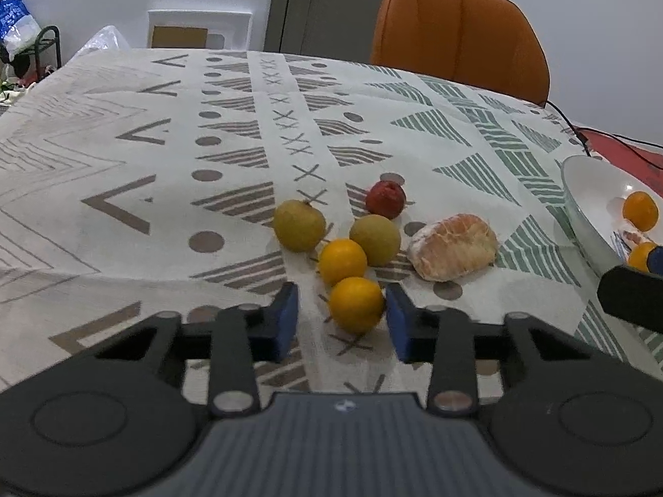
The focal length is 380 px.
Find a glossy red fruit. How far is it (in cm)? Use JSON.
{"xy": [385, 199], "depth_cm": 22.5}
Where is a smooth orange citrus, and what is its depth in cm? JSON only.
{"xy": [357, 301], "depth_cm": 15.3}
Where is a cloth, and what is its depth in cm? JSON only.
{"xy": [122, 195], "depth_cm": 18.8}
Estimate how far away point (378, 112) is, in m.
0.352
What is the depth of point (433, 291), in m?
0.194
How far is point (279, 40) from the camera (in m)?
1.530
